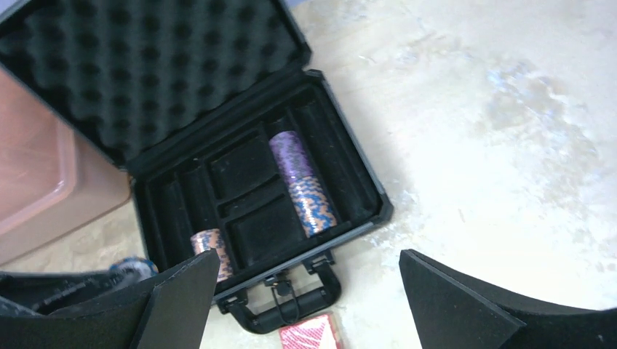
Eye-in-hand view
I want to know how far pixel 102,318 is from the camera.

6.5 centimetres.

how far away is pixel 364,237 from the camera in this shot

38.8 centimetres.

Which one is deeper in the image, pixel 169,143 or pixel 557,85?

Pixel 169,143.

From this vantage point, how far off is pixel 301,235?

39.5 centimetres.

